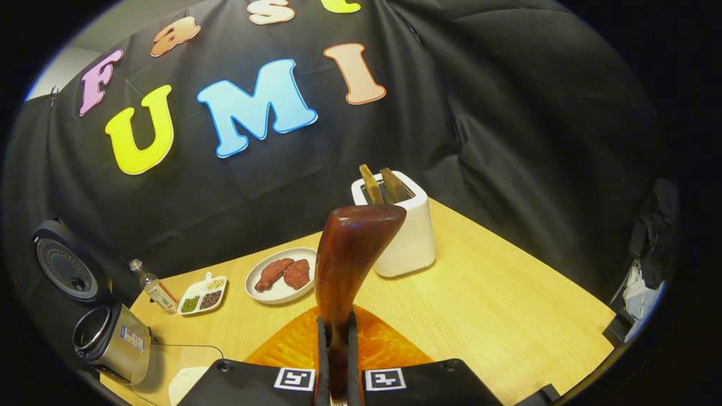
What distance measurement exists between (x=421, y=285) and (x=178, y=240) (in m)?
0.823

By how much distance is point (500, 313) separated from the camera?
0.255m

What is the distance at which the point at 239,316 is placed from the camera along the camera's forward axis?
0.383 metres

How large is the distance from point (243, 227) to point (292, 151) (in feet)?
1.158

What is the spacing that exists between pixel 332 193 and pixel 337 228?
29.85 inches

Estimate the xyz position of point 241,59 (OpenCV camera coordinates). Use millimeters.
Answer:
(-418, -612, 597)

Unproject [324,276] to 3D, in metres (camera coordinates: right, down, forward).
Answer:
(-0.015, 0.035, 0.092)

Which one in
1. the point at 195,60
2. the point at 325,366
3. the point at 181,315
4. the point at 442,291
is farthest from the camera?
the point at 195,60

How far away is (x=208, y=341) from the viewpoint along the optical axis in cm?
30.6

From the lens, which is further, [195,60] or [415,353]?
[195,60]

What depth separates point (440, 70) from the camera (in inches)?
29.22

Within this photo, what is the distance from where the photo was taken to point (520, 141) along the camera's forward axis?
0.600 m

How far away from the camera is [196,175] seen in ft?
2.086

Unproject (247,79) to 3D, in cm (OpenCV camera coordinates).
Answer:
(-38.7, -50.4, 62.9)

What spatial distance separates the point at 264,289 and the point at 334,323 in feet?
1.441

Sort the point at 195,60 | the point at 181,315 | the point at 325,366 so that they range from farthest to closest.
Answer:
the point at 195,60, the point at 181,315, the point at 325,366

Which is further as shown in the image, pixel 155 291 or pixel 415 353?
pixel 155 291

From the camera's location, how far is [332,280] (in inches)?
3.61

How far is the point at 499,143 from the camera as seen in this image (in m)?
0.680

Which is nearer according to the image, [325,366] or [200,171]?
[325,366]

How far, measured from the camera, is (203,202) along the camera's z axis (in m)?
0.664

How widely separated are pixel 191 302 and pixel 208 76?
84.9 centimetres

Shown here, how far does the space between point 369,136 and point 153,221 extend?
903mm
